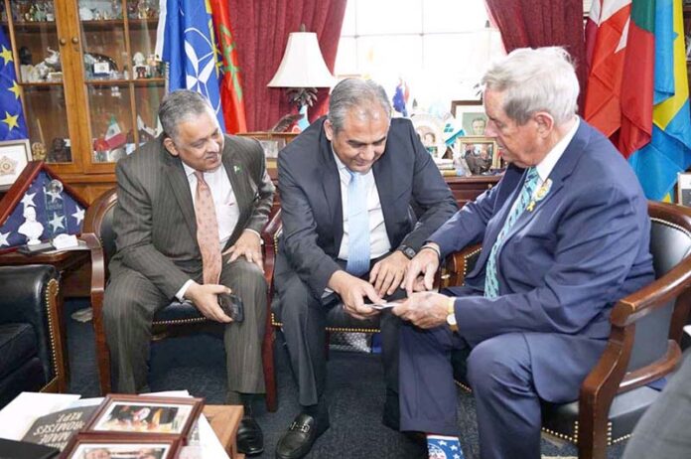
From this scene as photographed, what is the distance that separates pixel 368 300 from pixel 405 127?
667mm

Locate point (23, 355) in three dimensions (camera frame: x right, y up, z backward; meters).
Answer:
(-1.11, -0.43, -2.09)

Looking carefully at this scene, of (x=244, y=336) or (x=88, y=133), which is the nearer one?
(x=244, y=336)

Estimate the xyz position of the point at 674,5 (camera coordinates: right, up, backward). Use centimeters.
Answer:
(148, 101, -274)

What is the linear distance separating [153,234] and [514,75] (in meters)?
1.42

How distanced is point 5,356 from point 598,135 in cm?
193

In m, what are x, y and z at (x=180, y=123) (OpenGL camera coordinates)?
(-0.57, 0.37, -2.11)

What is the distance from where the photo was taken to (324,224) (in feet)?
6.95

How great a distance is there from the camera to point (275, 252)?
89.9 inches

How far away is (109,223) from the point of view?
2.44m

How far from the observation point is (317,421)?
2.04 m

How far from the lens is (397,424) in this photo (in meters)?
2.08

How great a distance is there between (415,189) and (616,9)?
1444 mm

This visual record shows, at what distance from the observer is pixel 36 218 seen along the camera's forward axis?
105 inches

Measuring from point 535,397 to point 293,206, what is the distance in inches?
39.6

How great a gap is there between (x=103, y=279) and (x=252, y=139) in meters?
0.83

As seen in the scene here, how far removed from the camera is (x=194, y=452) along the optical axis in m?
1.27

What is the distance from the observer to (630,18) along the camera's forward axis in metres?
2.79

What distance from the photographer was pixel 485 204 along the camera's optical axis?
2.05 metres

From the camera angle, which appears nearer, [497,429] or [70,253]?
[497,429]

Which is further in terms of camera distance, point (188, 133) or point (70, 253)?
point (70, 253)

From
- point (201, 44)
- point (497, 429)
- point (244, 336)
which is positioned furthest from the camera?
point (201, 44)

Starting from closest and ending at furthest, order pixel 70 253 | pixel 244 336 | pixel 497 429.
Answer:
pixel 497 429
pixel 244 336
pixel 70 253
